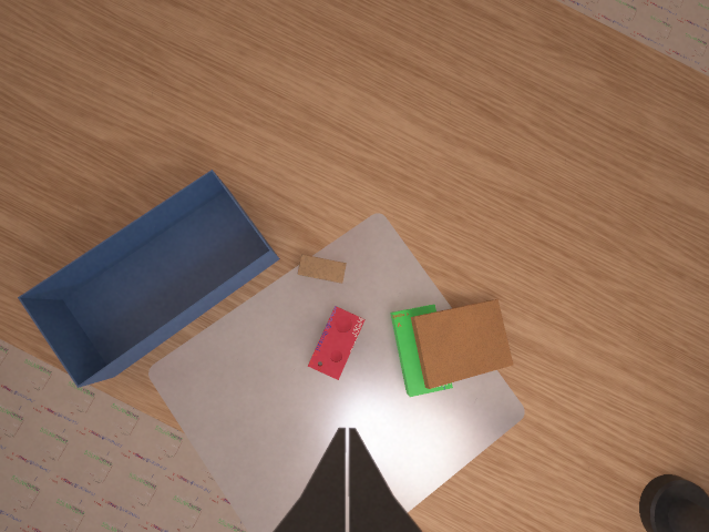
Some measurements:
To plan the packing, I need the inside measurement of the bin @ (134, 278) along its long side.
About 255 millimeters
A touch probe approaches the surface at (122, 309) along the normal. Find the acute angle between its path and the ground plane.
About 90°
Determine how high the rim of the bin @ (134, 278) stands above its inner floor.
About 66 millimeters
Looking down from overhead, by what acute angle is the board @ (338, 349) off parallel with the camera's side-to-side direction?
About 66°
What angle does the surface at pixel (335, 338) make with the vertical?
About 89°
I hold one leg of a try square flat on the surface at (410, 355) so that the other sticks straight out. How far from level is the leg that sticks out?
About 90°
